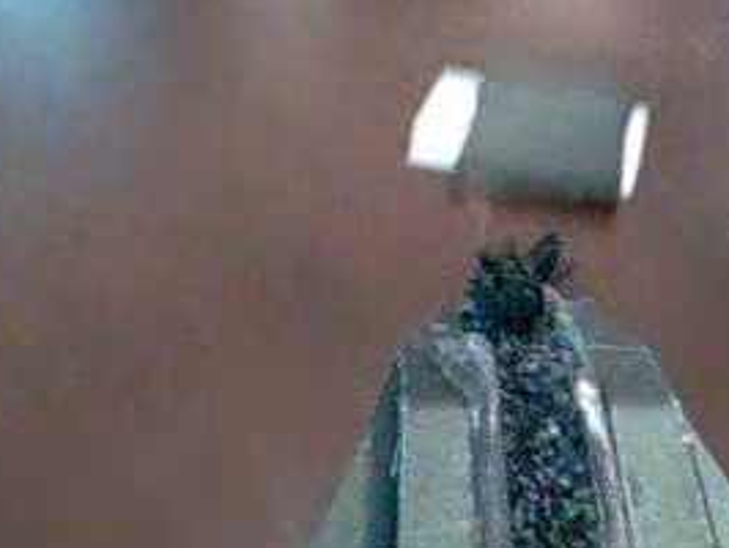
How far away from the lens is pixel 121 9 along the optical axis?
0.50 metres

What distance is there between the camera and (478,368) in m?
0.09

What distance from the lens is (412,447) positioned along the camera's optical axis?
3.24 inches

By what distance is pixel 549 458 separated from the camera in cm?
8.3

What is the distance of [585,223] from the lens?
1.322 ft

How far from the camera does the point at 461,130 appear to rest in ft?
1.45

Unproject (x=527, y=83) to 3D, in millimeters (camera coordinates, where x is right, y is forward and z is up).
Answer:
(70, 468, 82)

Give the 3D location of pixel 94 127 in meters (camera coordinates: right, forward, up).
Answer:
(-0.104, 0.426, 0.057)

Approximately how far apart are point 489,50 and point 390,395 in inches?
16.49

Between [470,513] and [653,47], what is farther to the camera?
[653,47]

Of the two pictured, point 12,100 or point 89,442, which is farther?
point 12,100

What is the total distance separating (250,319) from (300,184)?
3.00 inches

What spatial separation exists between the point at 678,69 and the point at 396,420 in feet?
1.42

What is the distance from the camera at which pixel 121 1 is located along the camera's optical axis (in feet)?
1.68

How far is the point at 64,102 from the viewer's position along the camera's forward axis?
438mm

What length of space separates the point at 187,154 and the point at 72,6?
0.436 feet

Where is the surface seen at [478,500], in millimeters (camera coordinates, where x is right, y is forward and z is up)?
(8, 78, -16)

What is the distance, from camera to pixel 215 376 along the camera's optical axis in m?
0.33

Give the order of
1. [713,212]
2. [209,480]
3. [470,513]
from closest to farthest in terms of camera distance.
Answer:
1. [470,513]
2. [209,480]
3. [713,212]

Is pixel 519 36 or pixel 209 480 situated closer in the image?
pixel 209 480

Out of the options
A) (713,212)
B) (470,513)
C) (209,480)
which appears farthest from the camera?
(713,212)

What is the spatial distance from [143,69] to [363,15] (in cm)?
11.0

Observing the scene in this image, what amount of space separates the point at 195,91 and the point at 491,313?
368mm
